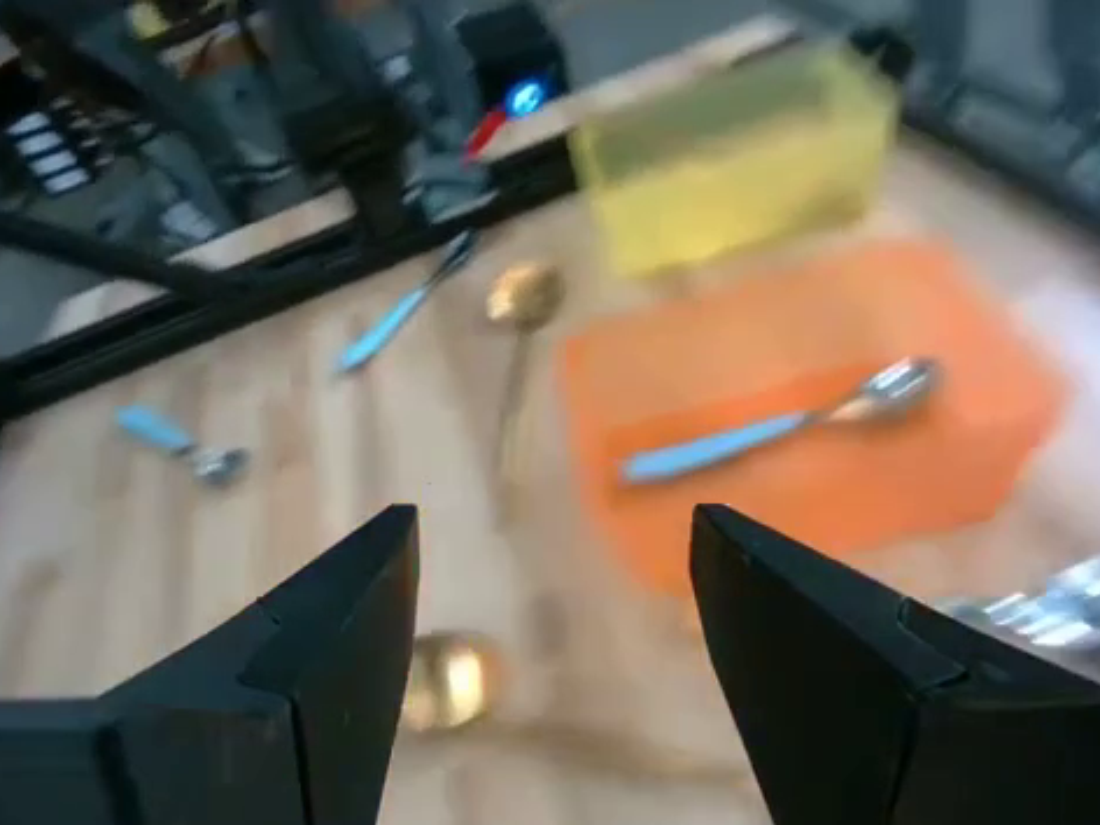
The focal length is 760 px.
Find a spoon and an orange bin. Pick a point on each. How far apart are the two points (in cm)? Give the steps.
Spoon: pixel (896, 388), depth ≈ 35.9 cm
Orange bin: pixel (746, 353), depth ≈ 40.8 cm
Offset across the image ≈ 5.9 cm
Depth offset = 40.8 − 35.9 = 4.9 cm
Straight-line distance = √(offset across the image² + depth offset²) = √(5.9² + 4.9²) = 7.7 cm
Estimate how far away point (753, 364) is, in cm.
41.6
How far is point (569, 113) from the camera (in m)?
0.734
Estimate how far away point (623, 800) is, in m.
0.284
